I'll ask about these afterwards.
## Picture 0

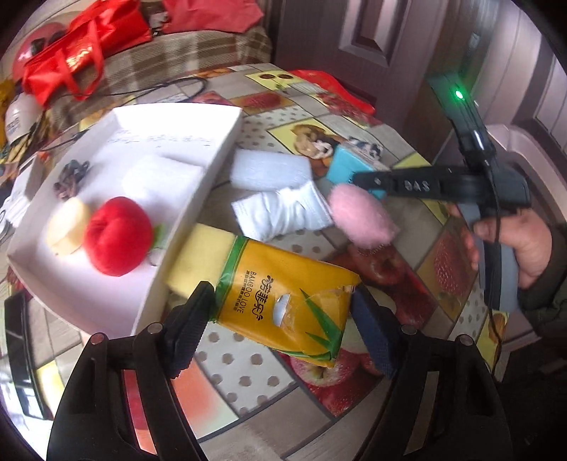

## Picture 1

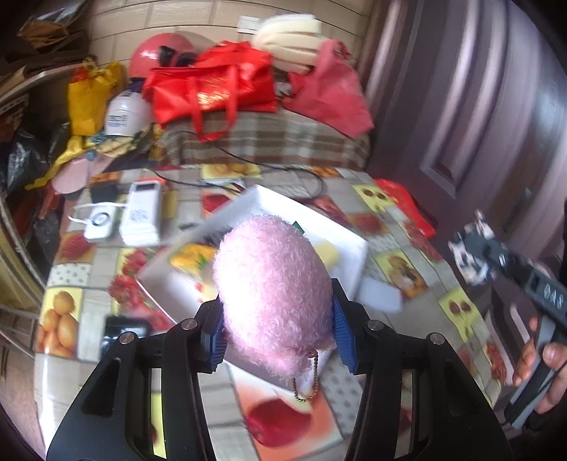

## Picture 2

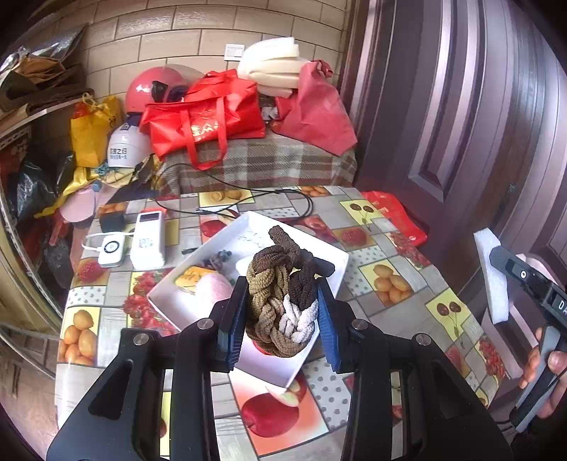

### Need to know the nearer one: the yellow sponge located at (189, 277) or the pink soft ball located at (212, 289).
the pink soft ball

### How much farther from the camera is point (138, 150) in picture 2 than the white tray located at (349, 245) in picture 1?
8.5 in

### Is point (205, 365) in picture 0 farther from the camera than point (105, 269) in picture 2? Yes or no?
no

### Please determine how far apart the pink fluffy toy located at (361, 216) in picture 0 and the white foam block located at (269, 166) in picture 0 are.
4.5 in

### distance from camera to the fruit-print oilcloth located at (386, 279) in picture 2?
17.4 in

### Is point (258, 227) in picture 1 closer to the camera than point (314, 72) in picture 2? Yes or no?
yes

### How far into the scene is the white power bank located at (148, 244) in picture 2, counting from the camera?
14.6 in

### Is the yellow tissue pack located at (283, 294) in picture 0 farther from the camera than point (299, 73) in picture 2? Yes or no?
no

